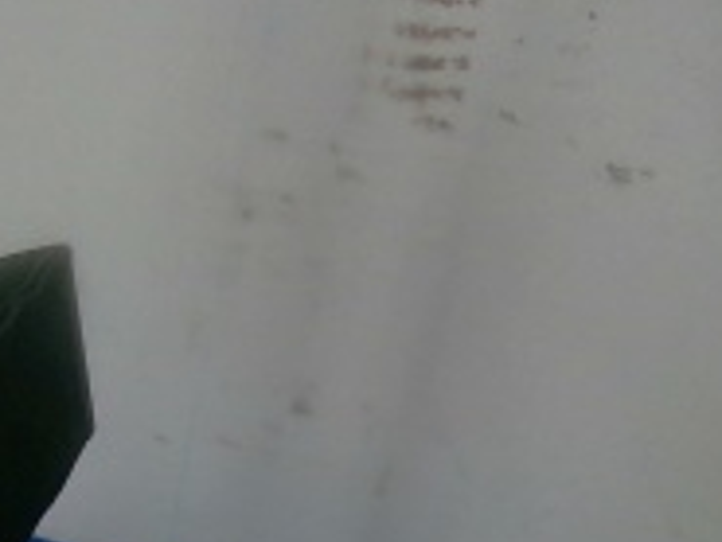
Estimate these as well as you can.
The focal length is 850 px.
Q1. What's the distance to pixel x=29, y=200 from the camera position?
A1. 34 cm

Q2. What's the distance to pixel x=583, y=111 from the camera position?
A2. 30 cm

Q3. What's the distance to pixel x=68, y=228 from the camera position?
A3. 33 cm

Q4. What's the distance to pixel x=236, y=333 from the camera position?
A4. 32 cm

